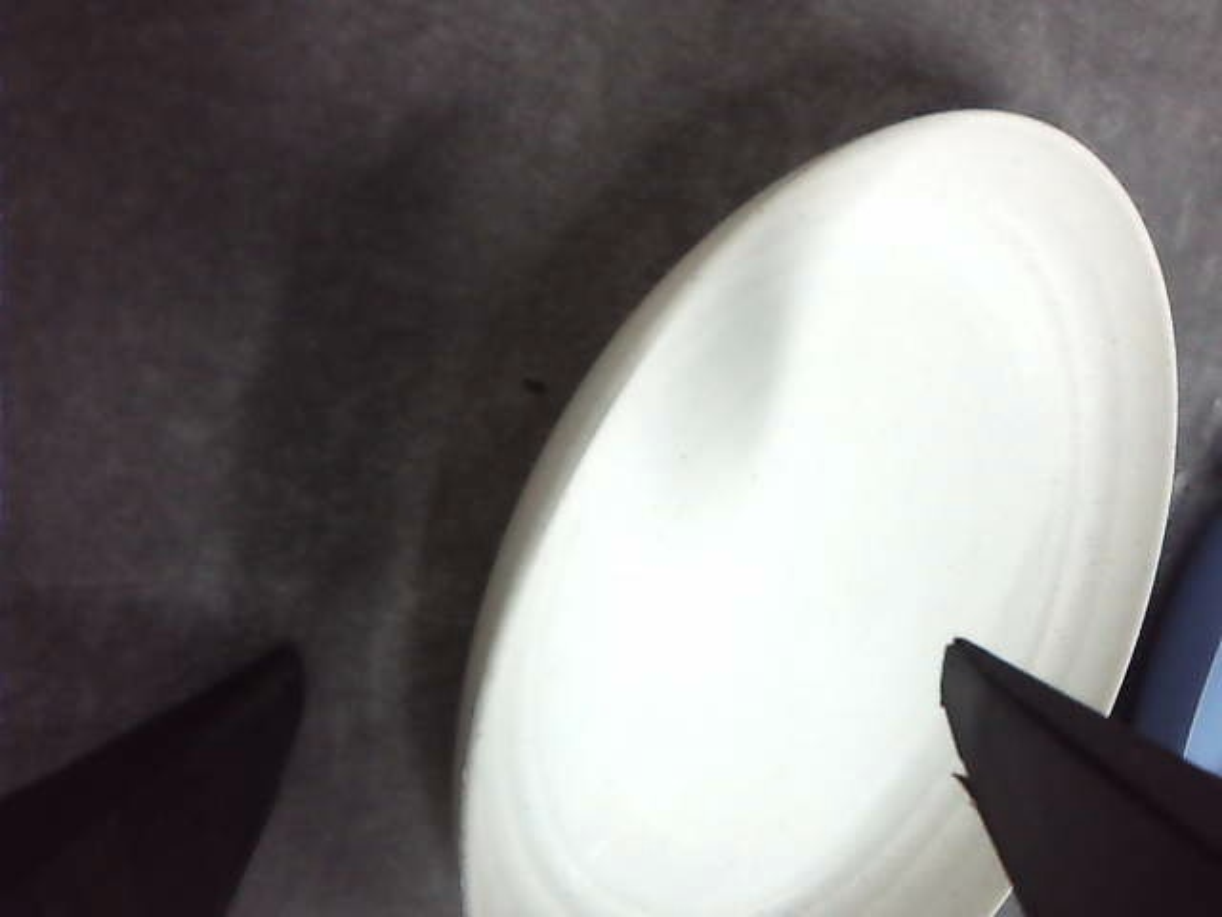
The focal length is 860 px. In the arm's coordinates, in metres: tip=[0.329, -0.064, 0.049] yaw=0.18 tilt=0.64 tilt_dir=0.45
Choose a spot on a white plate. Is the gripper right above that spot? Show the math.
White plate: at (823, 537)
Going straight down, the gripper lands at: (544, 616)
Error right in the picture ≈ 0.070 m
Error up in the picture ≈ 0.000 m
Picture right, in the arm's axes = (cos(yaw), sin(yaw)) = (cos(0.18), sin(0.18)) = (0.984, 0.179)
Picture up, in the arm's axes = (-sin(yaw), cos(yaw)) = (-0.179, 0.984)
Move = error right × picture right + error up × picture up = 0.070 × (0.984, 0.179) + 0.000 × (-0.179, 0.984) = (0.069, 0.013) m
New position = tip + move = (0.329, -0.064) + (0.069, 0.013) = (0.398, -0.051) m
Distance to move = √(0.069² + 0.013²) = 0.070 m
Lined up (within 0.02 m)? 0.070 ≥ 0.02, so no
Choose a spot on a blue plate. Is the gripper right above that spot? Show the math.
Blue plate: at (1192, 650)
Going straight down, the gripper lands at: (544, 616)
Error right in the picture ≈ 0.245 m
Error up in the picture ≈ -0.068 m
Picture right, in the arm's axes = (cos(yaw), sin(yaw)) = (cos(0.18), sin(0.18)) = (0.984, 0.179)
Picture up, in the arm's axes = (-sin(yaw), cos(yaw)) = (-0.179, 0.984)
Move = error right × picture right + error up × picture up = 0.245 × (0.984, 0.179) + (-0.068) × (-0.179, 0.984) = (0.253, -0.023) m
New position = tip + move = (0.329, -0.064) + (0.253, -0.023) = (0.582, -0.087) m
Distance to move = √(0.253² + (-0.023)²) = 0.254 m
Lined up (within 0.02 m)? 0.254 ≥ 0.02, so no
